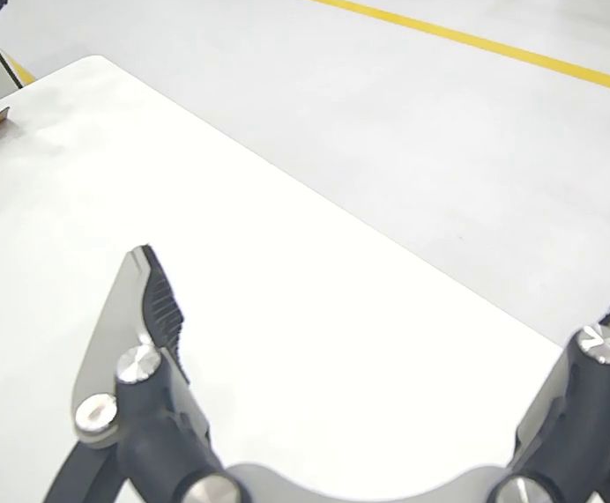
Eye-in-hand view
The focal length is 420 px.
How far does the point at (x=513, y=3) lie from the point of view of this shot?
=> 1831mm
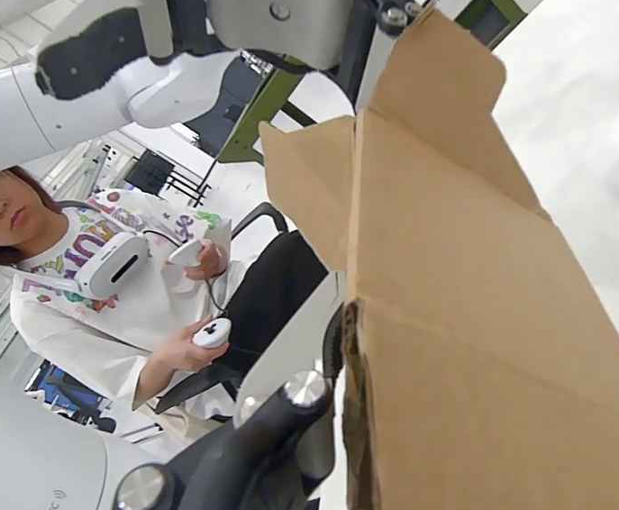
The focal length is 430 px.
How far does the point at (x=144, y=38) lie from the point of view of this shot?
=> 161mm
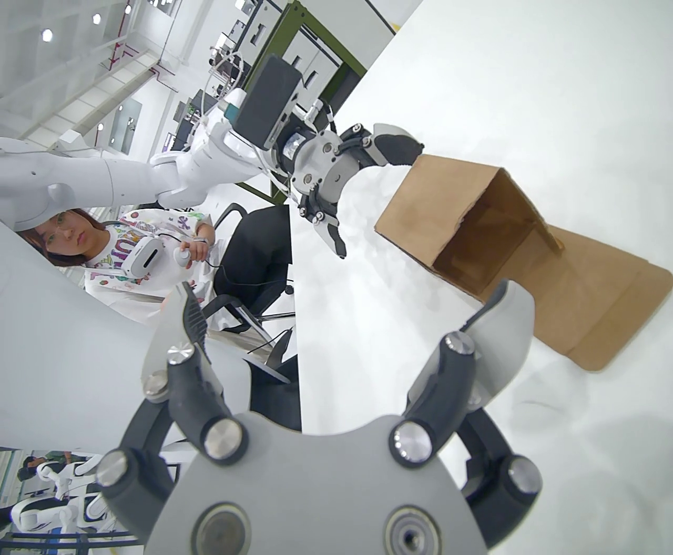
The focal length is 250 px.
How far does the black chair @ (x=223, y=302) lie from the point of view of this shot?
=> 802mm
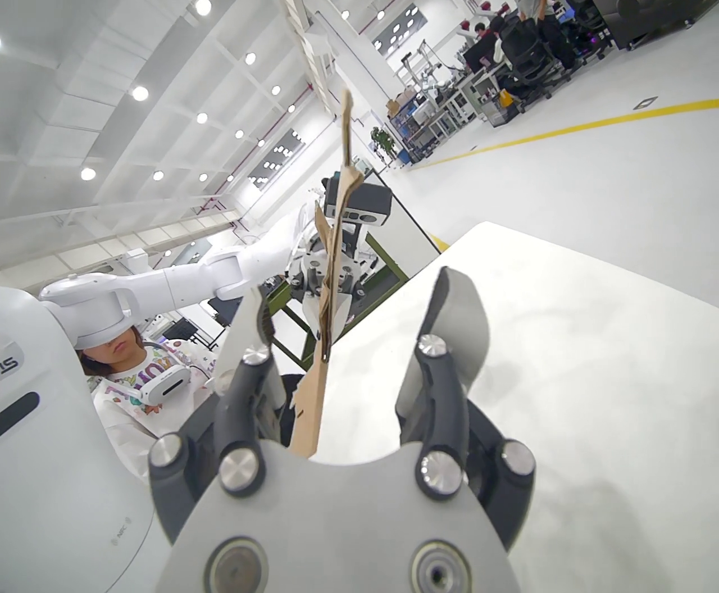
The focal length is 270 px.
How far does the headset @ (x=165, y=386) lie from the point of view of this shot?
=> 813mm
